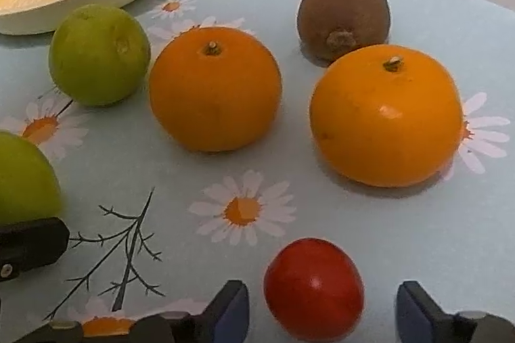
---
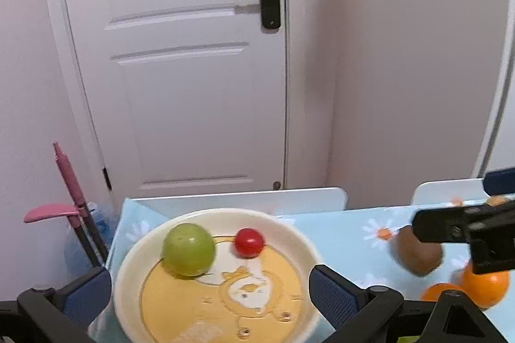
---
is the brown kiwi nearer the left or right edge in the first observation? right
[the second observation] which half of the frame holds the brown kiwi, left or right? right
